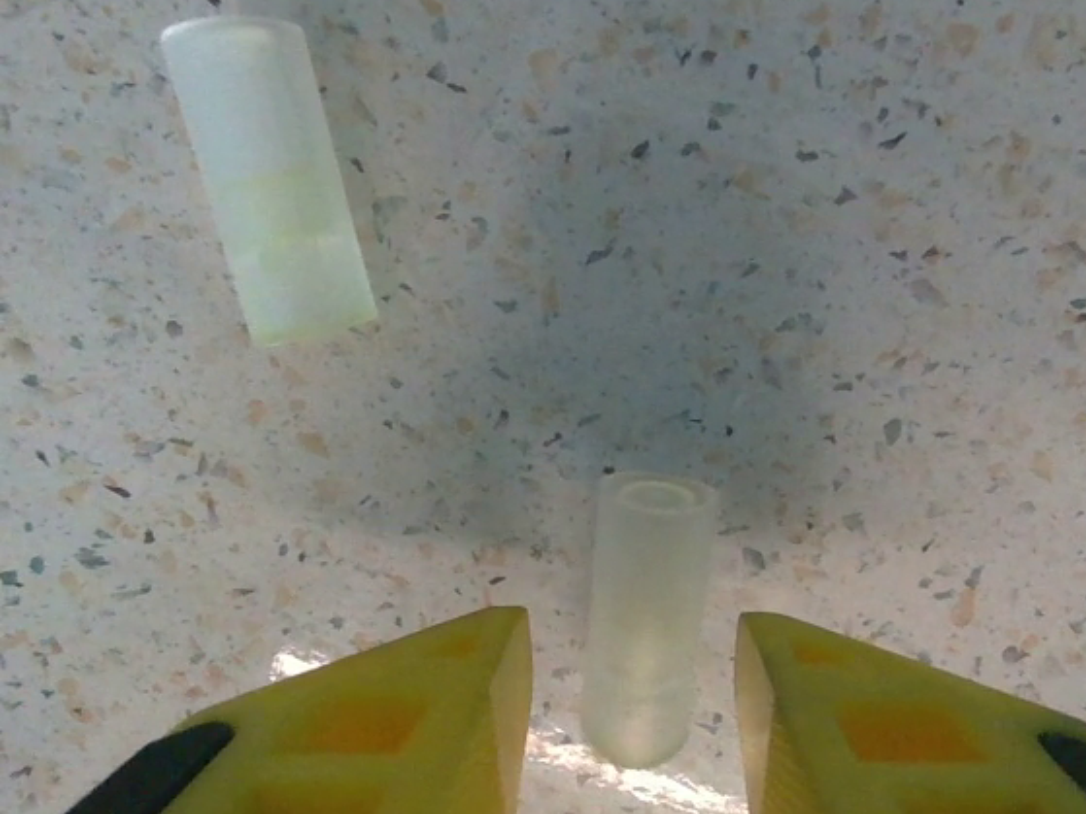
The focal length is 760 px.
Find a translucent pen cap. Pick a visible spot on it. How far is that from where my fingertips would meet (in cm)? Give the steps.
Where the fingertips would meet: at (631, 651), depth ≈ 9.3 cm
Translucent pen cap: at (239, 68), depth ≈ 9.0 cm
Forward = object depth - fingertip depth = 9.0 - 9.3 = -0.3 cm
Right of the fingertips ≈ -4.7 cm
Down from the fingertips ≈ -7.1 cm
Total distance = √(forward² + right² + down²) = √((-0.3)² + (-4.7)² + (-7.1)²) = 8.5 cm
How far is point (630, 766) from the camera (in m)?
0.113
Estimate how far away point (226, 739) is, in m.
0.061
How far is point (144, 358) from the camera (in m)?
0.101
